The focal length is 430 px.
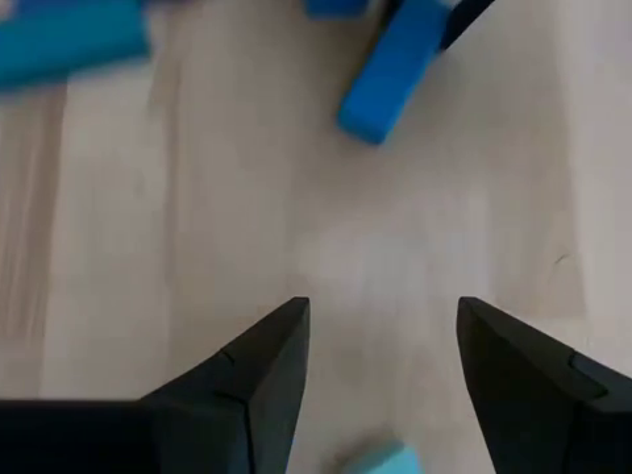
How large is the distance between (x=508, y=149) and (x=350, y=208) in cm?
8.5

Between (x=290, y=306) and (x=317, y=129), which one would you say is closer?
(x=290, y=306)

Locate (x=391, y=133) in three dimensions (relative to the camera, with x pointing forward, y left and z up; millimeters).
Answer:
(201, -36, 49)

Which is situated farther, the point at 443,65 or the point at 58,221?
the point at 443,65

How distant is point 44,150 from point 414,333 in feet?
0.580

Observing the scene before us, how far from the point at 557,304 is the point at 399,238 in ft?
0.268

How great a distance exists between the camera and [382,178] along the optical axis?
0.197m

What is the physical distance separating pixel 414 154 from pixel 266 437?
15.9 cm

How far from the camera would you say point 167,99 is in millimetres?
195

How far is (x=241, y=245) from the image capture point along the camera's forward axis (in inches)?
7.37

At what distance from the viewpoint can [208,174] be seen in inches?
7.52

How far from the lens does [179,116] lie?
0.194 metres

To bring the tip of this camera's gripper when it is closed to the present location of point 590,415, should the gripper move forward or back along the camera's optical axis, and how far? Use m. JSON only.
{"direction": "back", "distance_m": 0.054}

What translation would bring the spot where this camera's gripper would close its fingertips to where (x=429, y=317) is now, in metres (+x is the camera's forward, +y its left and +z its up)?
(0.080, -0.033, -0.017)

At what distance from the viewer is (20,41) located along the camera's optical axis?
18.0cm

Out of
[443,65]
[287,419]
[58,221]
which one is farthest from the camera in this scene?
[443,65]

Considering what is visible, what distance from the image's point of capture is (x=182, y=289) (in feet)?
0.599

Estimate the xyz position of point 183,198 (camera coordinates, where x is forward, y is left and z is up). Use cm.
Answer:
(18.9, 5.7, 1.7)

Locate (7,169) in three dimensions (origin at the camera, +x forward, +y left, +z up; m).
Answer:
(0.185, 0.128, 0.028)

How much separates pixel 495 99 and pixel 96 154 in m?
0.187

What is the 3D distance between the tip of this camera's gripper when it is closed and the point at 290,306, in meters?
0.026

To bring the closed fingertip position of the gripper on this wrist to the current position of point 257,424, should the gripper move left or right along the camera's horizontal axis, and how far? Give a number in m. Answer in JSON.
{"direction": "left", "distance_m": 0.027}

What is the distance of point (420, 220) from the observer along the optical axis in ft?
0.639

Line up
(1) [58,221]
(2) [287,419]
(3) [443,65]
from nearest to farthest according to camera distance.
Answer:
(2) [287,419] < (1) [58,221] < (3) [443,65]

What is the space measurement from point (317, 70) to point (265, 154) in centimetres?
4.9

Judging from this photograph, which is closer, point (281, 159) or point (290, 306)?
point (290, 306)

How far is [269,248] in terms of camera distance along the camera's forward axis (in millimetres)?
188
